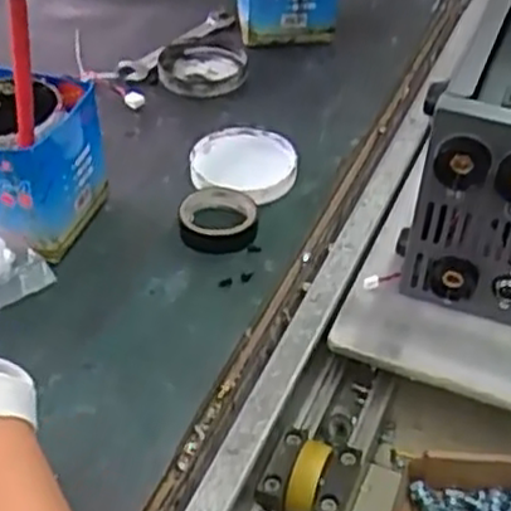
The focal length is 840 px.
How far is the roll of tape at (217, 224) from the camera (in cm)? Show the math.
Edge pixels: (177, 220), (258, 220)
Physical size ~ 6.1 cm
Size in pixels = 258 - 177 = 81 px
Depth = focal length * physical size / size in pixels = 840 * 6.1 / 81 = 63.3 cm
